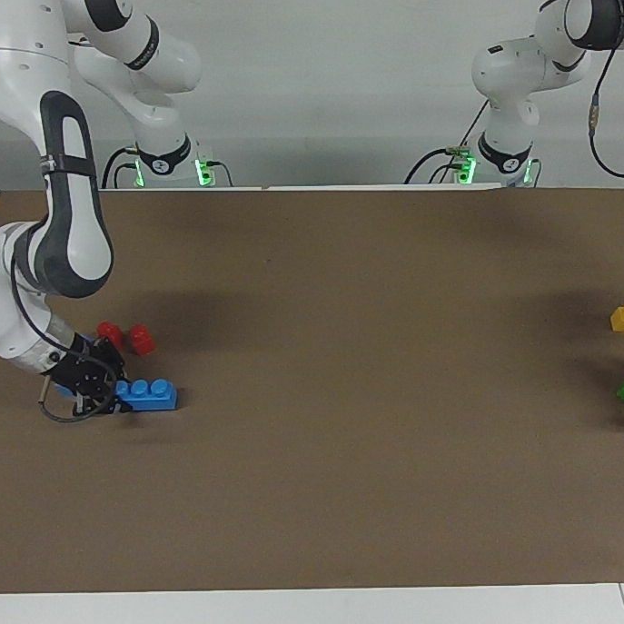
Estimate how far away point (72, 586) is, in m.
0.778
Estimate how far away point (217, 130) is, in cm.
185.6
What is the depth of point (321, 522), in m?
0.837
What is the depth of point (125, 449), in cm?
89.7
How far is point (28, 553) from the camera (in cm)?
80.5
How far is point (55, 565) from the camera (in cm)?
79.6
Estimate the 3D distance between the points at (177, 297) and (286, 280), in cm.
21.1
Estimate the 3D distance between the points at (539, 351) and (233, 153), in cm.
132.6
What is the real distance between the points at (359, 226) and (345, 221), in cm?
3.4
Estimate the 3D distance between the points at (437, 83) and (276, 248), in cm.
94.3
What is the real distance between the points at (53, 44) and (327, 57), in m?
1.075
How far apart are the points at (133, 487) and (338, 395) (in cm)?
35.3
